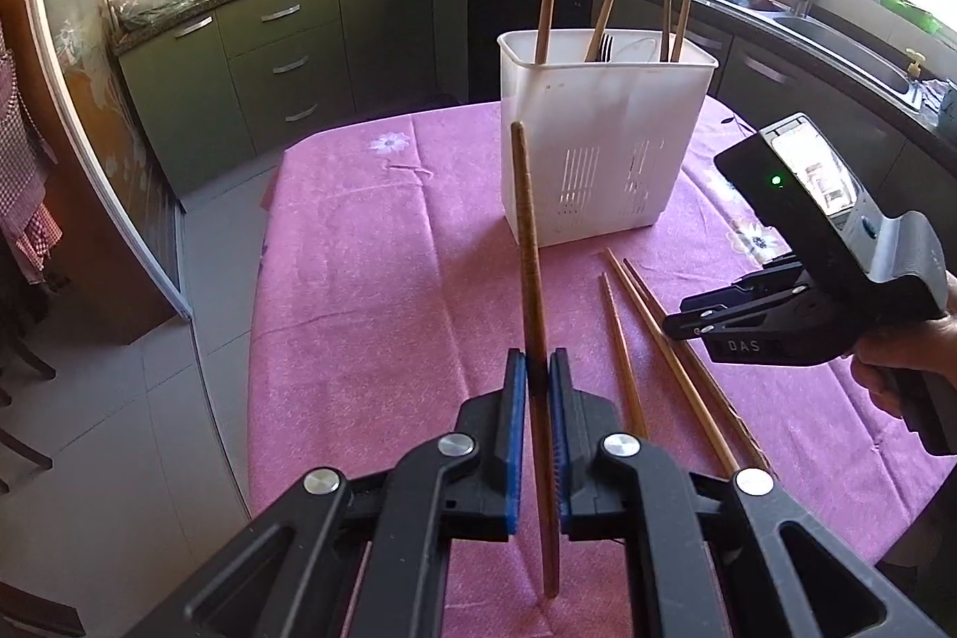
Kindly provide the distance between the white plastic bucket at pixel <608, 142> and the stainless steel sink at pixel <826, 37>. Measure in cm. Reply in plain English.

About 106 cm apart.

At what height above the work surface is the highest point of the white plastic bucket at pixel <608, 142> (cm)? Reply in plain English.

It reaches 16 cm.

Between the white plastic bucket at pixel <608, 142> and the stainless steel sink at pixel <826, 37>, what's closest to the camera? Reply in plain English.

Closer: the white plastic bucket

